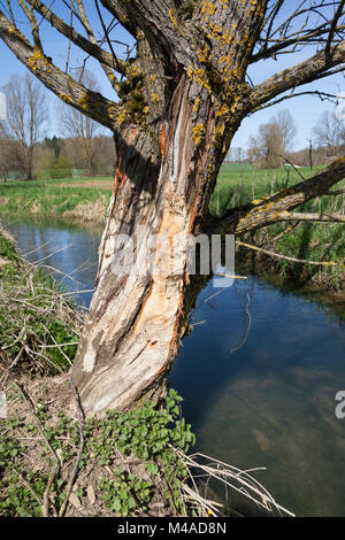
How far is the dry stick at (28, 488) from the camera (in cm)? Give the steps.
Opposite edges: (14, 467), (42, 507)
Physical size ≈ 26.7 cm
Size in pixels = √((42 − 14)² + (507 − 467)²) = 49 px
Focal length ≈ 380 px
Distance = focal length × physical size / size in pixels = 380 × 26.7 / 49 = 207.1 cm
